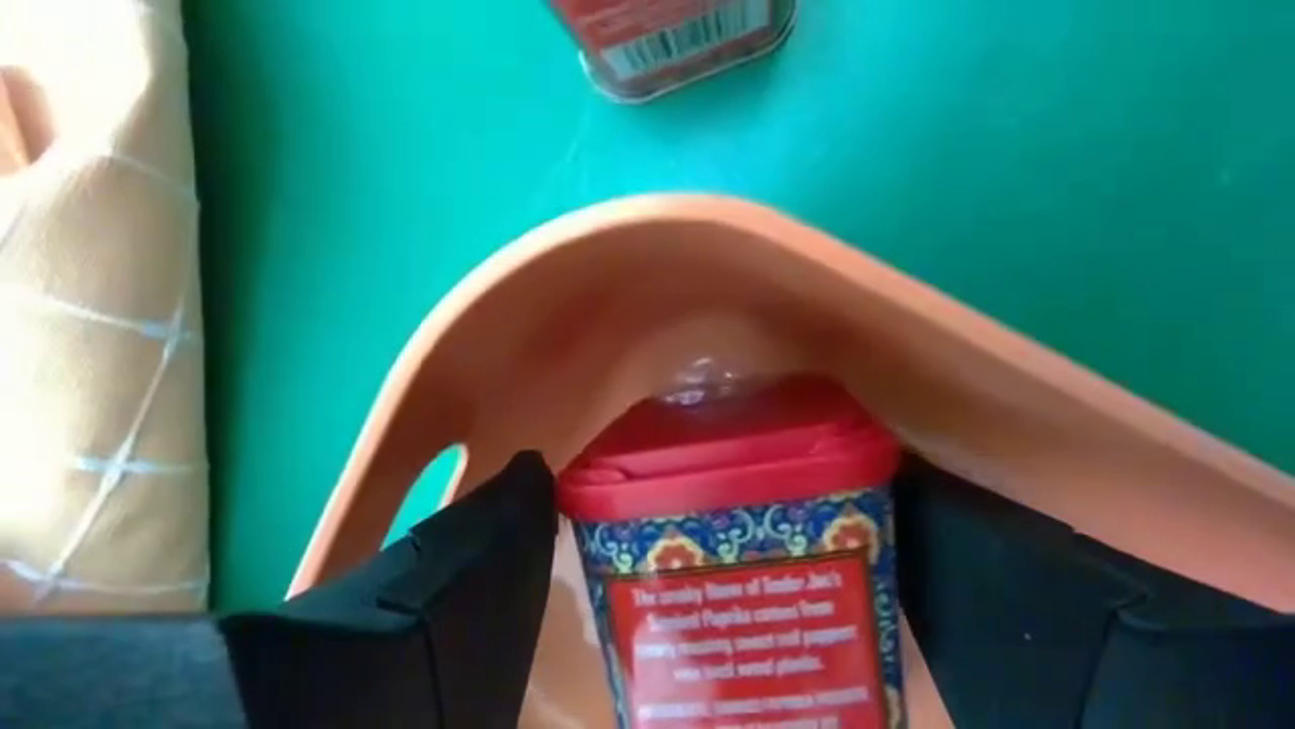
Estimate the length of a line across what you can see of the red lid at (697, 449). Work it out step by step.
True size ≈ 4.1 cm
Endpoints: (568, 466), (880, 427)
Size in the image = √((880 − 568)² + (466 − 427)²) = 314 px
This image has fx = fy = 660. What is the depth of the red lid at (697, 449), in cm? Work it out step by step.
Depth = focal length × true size ÷ size in the image = 660 × 4.1 ÷ 314 = 8.6 cm
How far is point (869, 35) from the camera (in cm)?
13.3
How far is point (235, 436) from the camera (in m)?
0.165
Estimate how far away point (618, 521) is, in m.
0.083
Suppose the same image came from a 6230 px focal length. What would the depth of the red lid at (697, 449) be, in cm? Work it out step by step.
Depth = focal length × true size ÷ size in the image = 6230 × 4.1 ÷ 314 = 81.3 cm
